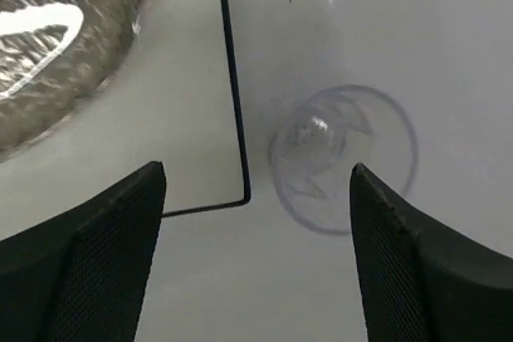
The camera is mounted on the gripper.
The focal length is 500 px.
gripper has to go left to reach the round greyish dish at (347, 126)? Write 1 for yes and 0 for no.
0
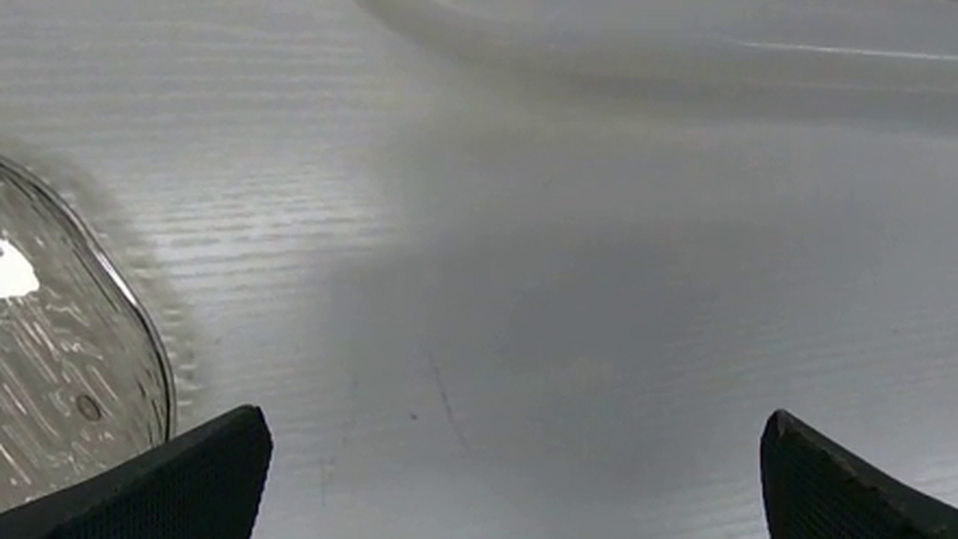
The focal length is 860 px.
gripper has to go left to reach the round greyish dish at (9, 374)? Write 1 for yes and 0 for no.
1
